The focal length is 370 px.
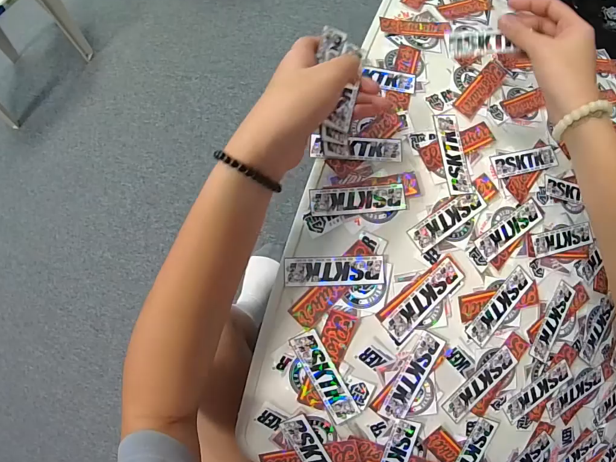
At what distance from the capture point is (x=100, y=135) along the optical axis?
89.7cm

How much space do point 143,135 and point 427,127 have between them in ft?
2.637

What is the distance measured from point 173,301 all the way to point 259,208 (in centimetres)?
8.3

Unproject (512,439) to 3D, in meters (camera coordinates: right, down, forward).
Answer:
(0.186, 0.204, 0.273)

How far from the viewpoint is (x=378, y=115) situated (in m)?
0.334

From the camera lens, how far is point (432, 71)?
13.67 inches

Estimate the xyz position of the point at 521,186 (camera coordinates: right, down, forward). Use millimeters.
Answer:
(208, -45, 320)

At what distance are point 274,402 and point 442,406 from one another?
14.5 cm

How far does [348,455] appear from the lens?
10.73 inches

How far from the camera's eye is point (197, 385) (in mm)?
246

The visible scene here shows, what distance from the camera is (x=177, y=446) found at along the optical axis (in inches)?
8.23

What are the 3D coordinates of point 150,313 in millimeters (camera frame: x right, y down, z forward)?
(-109, 54, 230)

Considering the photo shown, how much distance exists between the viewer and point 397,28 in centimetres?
35.7

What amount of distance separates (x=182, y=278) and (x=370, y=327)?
6.30 inches

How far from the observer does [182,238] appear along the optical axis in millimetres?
231

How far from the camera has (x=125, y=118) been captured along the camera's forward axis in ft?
2.974

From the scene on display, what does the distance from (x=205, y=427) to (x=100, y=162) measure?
80.9 cm

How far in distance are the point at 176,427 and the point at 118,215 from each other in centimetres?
74.8
